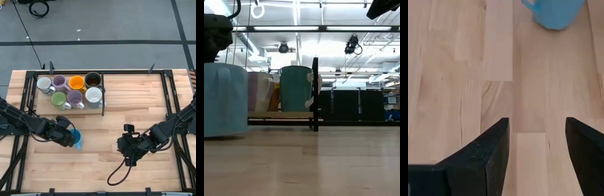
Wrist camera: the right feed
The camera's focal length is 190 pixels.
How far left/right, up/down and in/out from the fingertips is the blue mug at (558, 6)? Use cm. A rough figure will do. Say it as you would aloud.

right: four centimetres, up: eight centimetres, forward: nineteen centimetres

